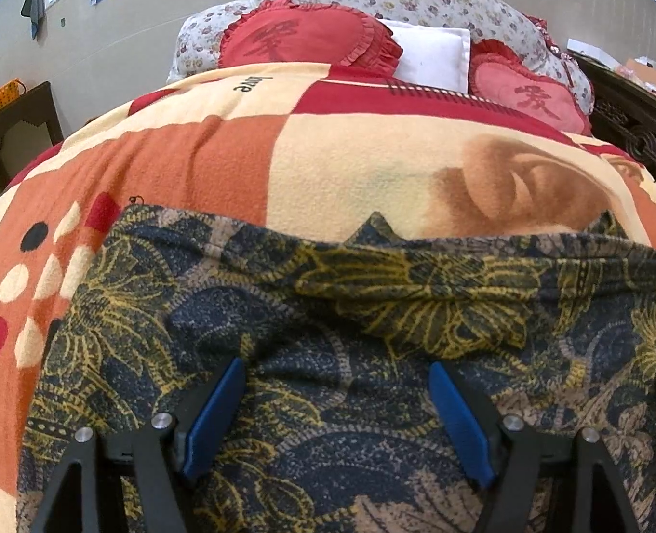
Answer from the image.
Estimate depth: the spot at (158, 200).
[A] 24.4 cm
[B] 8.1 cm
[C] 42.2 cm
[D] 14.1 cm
[D] 14.1 cm
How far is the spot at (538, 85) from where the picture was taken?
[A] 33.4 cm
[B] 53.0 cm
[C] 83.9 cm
[B] 53.0 cm
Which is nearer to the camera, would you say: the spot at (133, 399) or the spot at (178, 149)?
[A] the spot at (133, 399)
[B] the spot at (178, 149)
[A] the spot at (133, 399)
